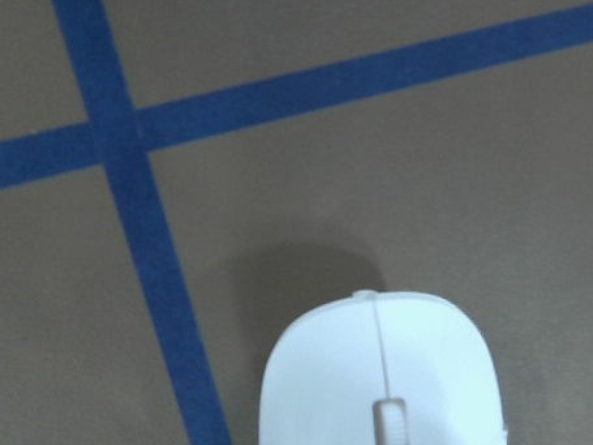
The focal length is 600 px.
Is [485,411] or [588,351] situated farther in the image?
[588,351]

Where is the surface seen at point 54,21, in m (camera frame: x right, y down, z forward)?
(-0.054, -0.045, 0.140)

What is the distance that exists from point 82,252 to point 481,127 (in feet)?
0.351

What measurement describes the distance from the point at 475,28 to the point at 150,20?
8.1cm

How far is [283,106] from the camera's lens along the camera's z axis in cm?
15.1

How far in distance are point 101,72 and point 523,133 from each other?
0.359 ft

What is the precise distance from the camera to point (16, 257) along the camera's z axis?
0.149 meters

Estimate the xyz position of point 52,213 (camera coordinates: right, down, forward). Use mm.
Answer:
(-57, -2, 148)

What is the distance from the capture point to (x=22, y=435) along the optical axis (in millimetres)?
157

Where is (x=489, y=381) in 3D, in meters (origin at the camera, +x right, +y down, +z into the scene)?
(0.046, 0.038, 0.140)

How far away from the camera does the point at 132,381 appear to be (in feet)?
0.519

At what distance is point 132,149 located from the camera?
0.148 metres

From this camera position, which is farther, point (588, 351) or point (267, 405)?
point (588, 351)

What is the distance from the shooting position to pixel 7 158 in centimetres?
14.4

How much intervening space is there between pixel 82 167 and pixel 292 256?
2.16 inches

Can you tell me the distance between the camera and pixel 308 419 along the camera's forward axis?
0.137 meters

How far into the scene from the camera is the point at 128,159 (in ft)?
0.486

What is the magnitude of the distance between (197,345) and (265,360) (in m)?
0.018

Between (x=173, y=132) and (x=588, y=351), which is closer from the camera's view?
(x=173, y=132)

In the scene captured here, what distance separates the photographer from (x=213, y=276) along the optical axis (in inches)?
6.11

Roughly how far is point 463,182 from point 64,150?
101 millimetres
